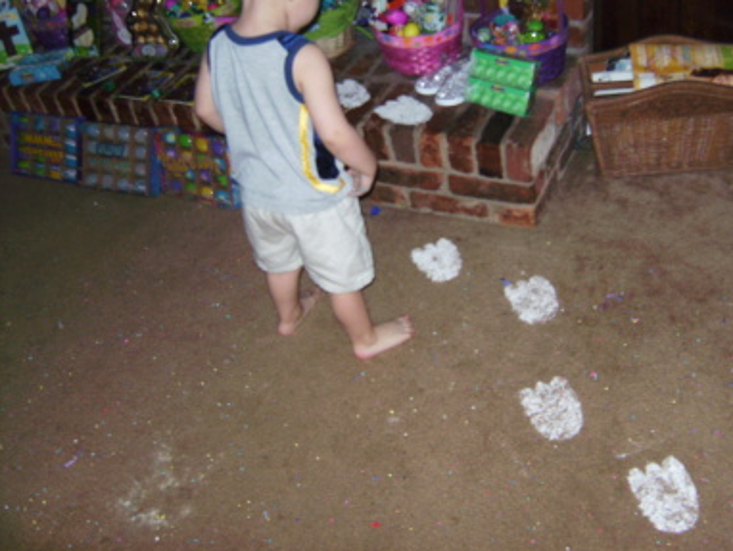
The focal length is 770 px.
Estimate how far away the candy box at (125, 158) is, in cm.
258.2
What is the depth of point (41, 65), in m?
2.654
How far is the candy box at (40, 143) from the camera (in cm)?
267.6
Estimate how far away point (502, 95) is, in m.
2.192
